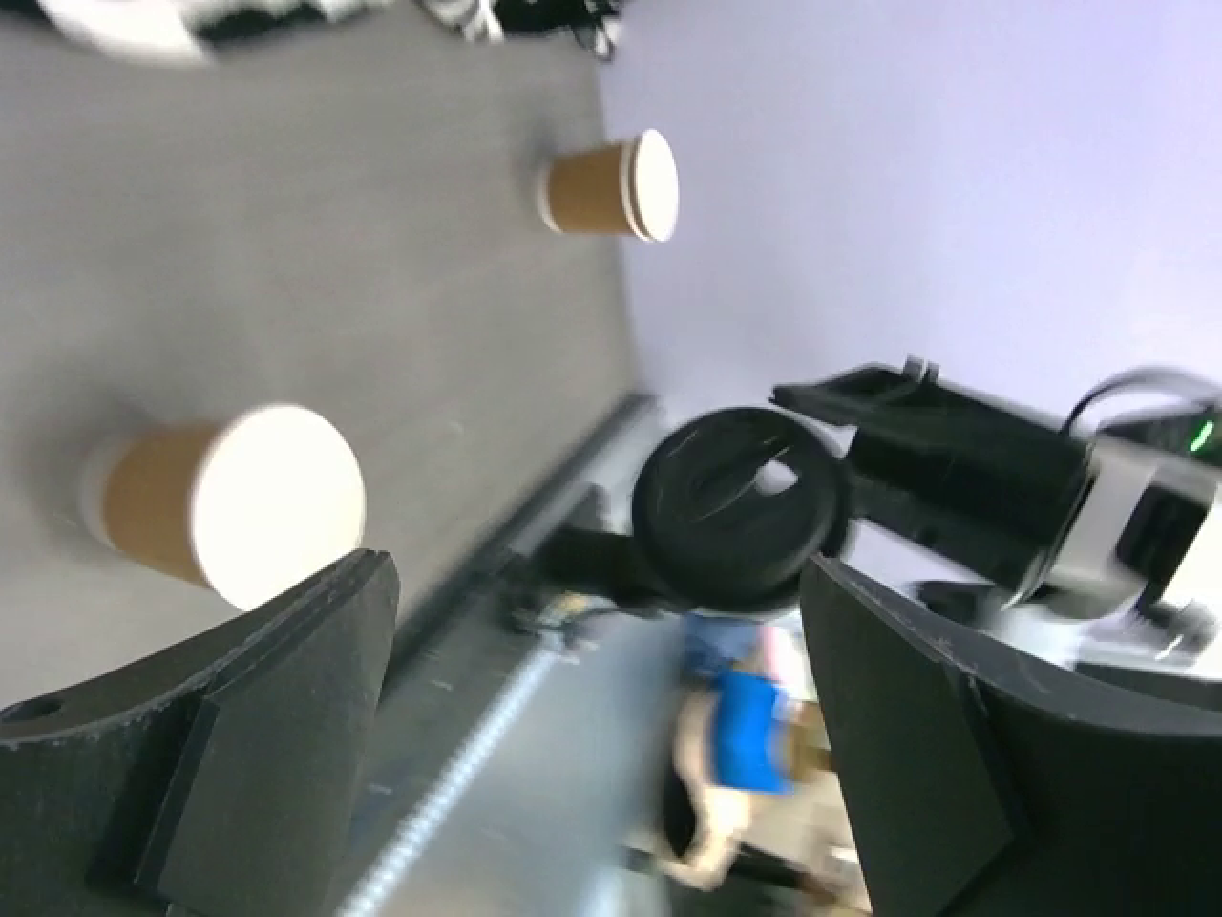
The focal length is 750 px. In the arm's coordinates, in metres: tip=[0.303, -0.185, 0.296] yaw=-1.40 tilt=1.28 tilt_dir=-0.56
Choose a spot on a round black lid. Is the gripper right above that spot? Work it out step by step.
Round black lid: at (741, 514)
Going straight down, the gripper lands: left of the image
Offset right in the image ≈ 0.166 m
Offset up in the image ≈ -0.016 m
Image right, in the arm's axes = (cos(yaw), sin(yaw)) = (cos(-1.40), sin(-1.40)) = (0.170, -0.985)
Image up, in the arm's axes = (-sin(yaw), cos(yaw)) = (0.985, 0.170)
Move = offset right × image right + offset up × image up = 0.166 × (0.170, -0.985) + (-0.016) × (0.985, 0.170) = (0.012, -0.166) m
Goal = tip + move = (0.303, -0.185) + (0.012, -0.166) = (0.315, -0.351) m
Distance to move = √(0.012² + (-0.166)²) = 0.166 m
Lined up (within 0.02 m)? 0.166 ≥ 0.02, so no
